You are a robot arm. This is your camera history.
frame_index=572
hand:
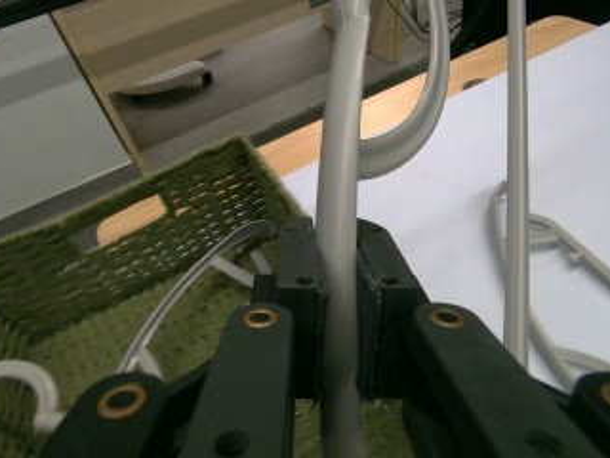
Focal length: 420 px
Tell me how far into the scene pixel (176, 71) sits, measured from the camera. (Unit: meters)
Looks like 1.783 meters.
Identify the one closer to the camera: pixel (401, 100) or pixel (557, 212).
Pixel (557, 212) is the nearer one.
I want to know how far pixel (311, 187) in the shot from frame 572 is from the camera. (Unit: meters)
Approximately 0.468 meters.
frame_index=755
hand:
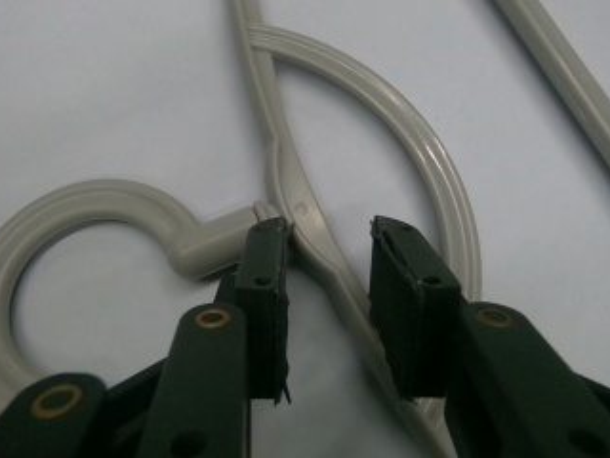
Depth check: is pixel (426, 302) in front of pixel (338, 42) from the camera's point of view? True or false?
true
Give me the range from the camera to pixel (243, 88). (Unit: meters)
Estimated at 0.130 meters.
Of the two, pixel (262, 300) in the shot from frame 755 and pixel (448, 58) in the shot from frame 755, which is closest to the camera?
The closer one is pixel (262, 300) in the shot from frame 755.
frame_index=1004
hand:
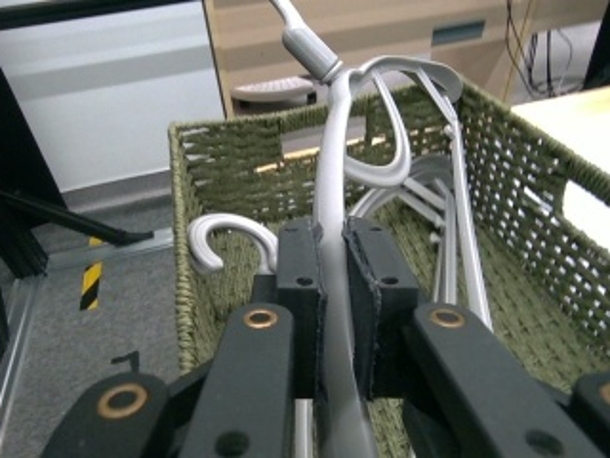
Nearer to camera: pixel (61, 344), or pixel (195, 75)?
That's pixel (61, 344).
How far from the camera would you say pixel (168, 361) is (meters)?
About 1.025 meters.
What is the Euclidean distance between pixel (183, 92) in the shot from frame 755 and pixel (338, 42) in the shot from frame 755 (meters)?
Somewhere around 0.054 meters.
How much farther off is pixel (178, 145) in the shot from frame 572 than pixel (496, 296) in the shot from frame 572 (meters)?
It's 1.254 meters farther away.
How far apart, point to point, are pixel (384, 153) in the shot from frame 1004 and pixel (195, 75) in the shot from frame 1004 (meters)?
~1.108 meters
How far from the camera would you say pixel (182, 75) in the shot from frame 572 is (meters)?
Looks like 1.777 meters.
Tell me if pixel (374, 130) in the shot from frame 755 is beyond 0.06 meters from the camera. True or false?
true
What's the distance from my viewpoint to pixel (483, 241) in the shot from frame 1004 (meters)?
0.372 meters from the camera.
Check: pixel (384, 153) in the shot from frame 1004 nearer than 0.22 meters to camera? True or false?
false
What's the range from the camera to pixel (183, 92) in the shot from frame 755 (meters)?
Depth: 0.129 meters.
